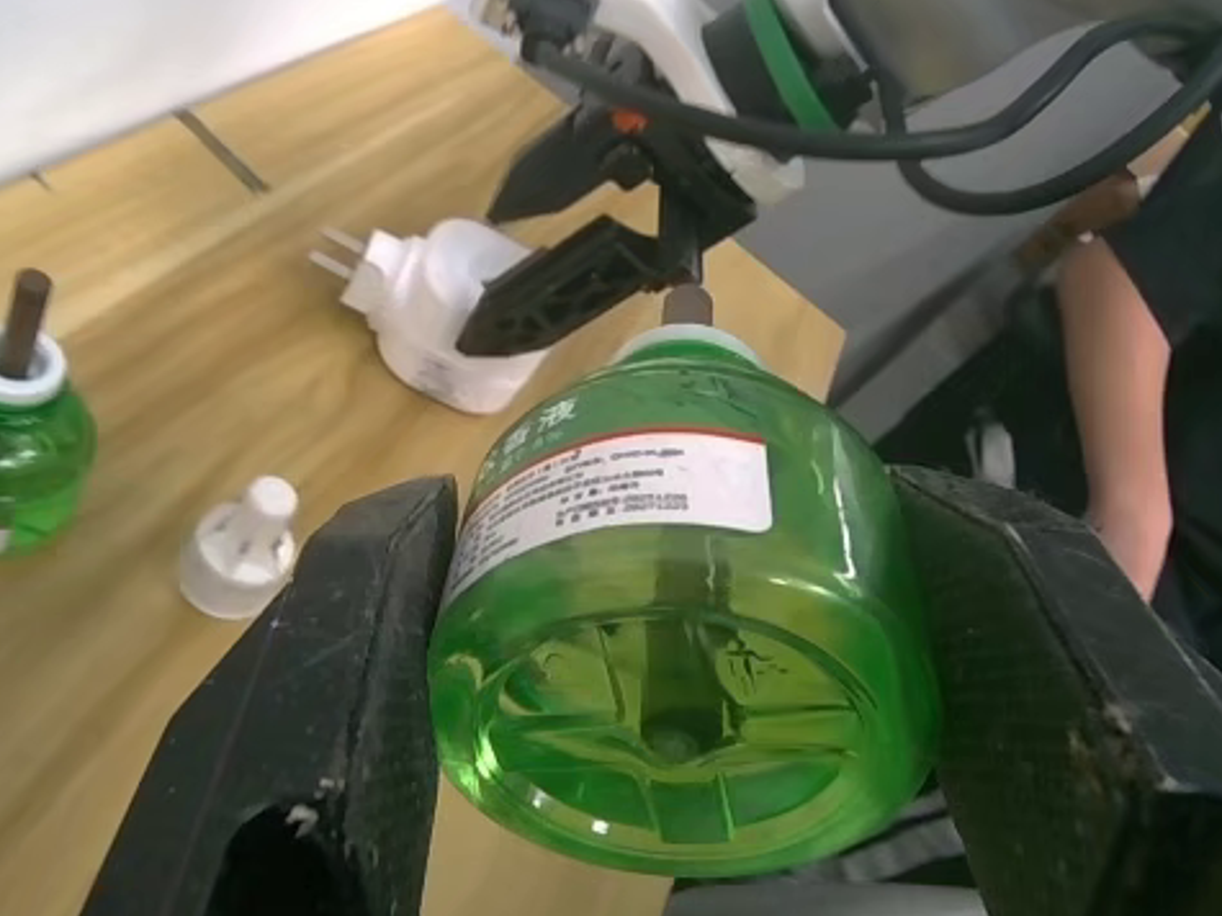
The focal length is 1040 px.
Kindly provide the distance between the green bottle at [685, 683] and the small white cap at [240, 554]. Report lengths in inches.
8.2 inches
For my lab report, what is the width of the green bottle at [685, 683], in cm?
4.0 centimetres, roughly.
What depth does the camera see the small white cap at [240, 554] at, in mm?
About 263 millimetres.
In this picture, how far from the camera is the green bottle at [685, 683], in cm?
8.0 centimetres or so.
